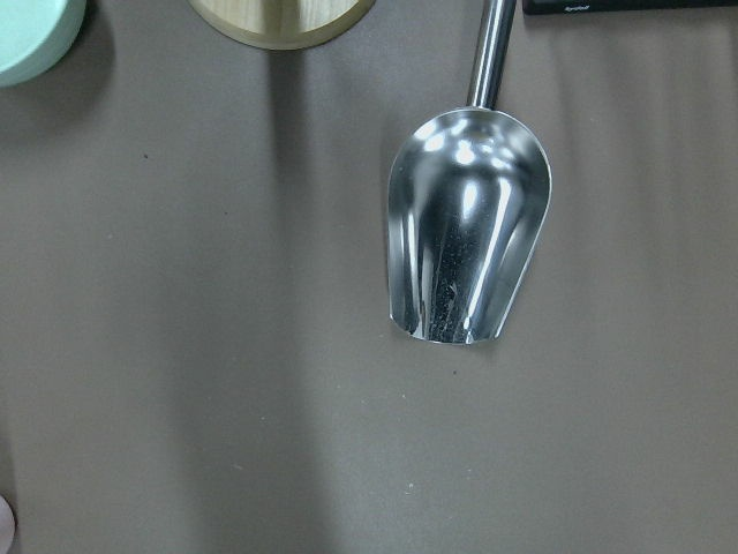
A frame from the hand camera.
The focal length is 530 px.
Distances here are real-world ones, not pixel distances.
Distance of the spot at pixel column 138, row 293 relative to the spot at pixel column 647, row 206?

346 mm

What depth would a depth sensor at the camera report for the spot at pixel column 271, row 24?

349 mm

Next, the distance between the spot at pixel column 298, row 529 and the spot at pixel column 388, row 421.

93 mm

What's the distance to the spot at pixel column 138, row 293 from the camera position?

355 mm

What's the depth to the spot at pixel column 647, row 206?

360 mm

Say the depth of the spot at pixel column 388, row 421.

356 mm

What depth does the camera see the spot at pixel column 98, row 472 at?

353 mm

